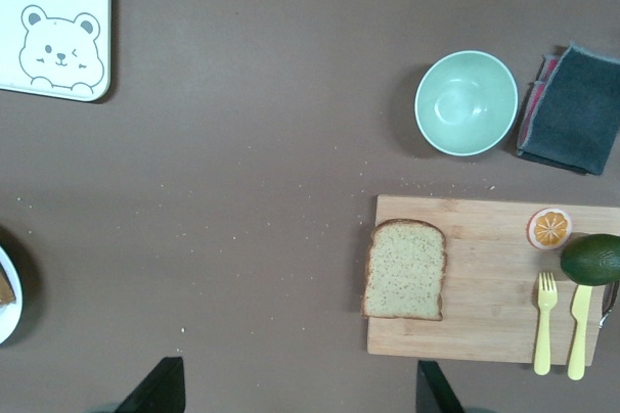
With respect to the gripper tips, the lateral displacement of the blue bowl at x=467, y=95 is 18.7 centimeters right.
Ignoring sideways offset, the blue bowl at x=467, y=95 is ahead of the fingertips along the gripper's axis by 35.5 centimeters.
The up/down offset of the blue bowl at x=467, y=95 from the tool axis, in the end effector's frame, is 18.4 centimeters up.
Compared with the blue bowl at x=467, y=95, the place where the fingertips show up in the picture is lower.
